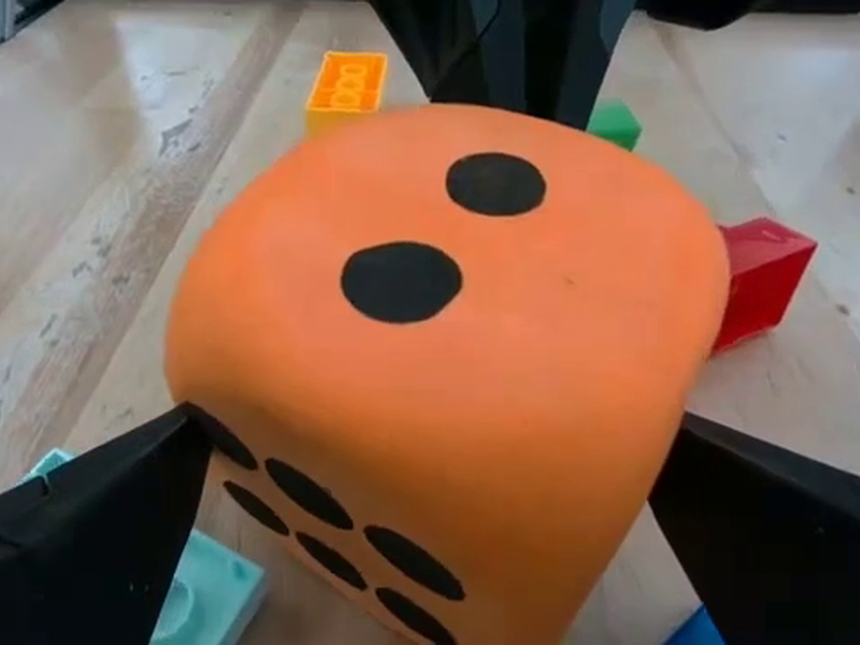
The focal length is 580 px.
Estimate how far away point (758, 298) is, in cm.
16.7
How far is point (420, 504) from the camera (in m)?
0.069
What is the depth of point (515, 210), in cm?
8.2
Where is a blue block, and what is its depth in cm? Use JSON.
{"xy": [219, 581], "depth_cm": 12.0}
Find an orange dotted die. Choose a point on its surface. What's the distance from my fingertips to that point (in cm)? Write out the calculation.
Where the fingertips would meet: pixel (418, 425), depth: about 10.9 cm
Orange dotted die: pixel (445, 316), depth: about 7.2 cm
Forward = object depth - fingertip depth = 7.2 - 10.9 = -3.7 cm
Right of the fingertips: about 0.0 cm
Down from the fingertips: about -2.0 cm
Distance = sqrt(forward^2 + right^2 + down^2) = sqrt((-3.7)^2 + 0.0^2 + (-2.0)^2) = 4.2 cm
